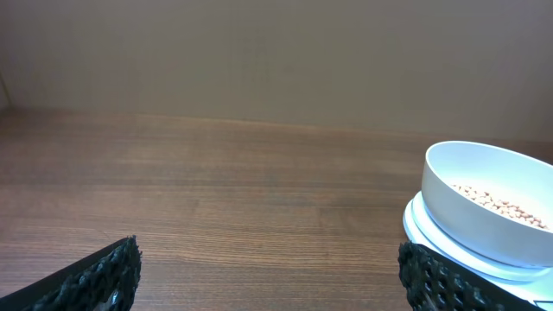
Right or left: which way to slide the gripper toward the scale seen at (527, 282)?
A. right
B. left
A.
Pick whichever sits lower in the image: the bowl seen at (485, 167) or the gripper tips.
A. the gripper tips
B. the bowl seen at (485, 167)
A.
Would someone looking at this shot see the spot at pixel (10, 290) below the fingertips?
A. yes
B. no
A.
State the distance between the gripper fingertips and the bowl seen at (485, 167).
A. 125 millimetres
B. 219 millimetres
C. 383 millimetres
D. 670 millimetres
C.
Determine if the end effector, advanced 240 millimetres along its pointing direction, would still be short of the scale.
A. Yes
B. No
B.
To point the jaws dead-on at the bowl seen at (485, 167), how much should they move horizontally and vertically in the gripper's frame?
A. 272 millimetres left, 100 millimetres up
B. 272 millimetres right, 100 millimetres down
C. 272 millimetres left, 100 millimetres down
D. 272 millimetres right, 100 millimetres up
B.
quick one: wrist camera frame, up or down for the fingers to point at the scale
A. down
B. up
A.
